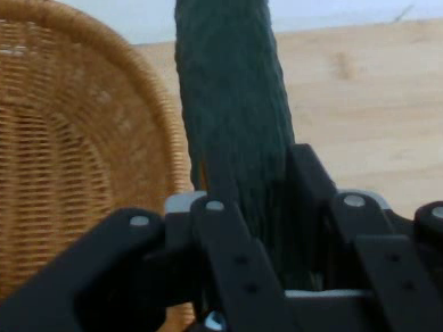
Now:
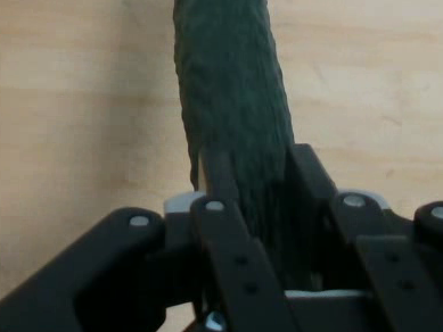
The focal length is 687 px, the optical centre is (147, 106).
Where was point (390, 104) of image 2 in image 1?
out of view
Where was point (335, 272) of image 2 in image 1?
on the gripper
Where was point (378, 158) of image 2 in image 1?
out of view
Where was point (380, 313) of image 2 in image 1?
on the gripper
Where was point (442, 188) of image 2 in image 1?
out of view
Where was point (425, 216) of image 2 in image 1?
on the gripper
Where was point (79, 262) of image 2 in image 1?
on the gripper
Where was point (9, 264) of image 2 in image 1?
hidden
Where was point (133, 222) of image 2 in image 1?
on the gripper
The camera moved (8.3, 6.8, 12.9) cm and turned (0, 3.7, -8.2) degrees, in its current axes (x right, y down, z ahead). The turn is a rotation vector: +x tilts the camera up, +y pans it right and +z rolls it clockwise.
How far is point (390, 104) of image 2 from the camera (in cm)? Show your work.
In image 1: out of view, so can't triangulate
Depth by eye: about 35.8 cm
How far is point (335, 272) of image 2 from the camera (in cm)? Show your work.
In image 1: it moves with the camera, so can't triangulate
Depth by eye: about 14.3 cm
